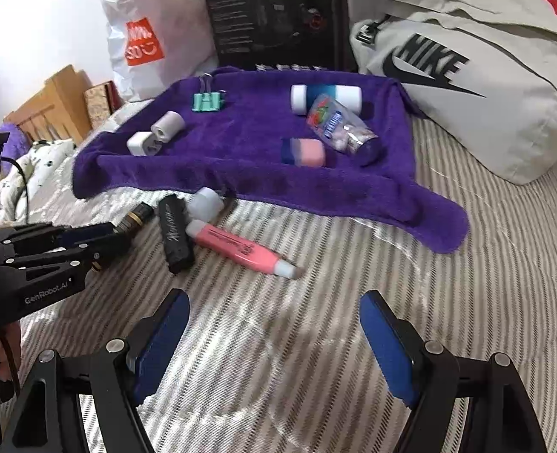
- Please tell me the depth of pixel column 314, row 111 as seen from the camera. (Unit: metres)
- It's about 0.241 metres away.
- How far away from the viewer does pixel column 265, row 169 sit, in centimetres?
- Maybe 18.1 centimetres.
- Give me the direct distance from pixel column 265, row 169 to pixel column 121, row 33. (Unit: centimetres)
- Approximately 43.8 centimetres.
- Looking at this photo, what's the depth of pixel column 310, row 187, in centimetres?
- 17.8 centimetres from the camera.
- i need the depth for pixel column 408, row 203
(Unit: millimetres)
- 152 millimetres from the camera.
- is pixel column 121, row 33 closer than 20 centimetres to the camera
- nope
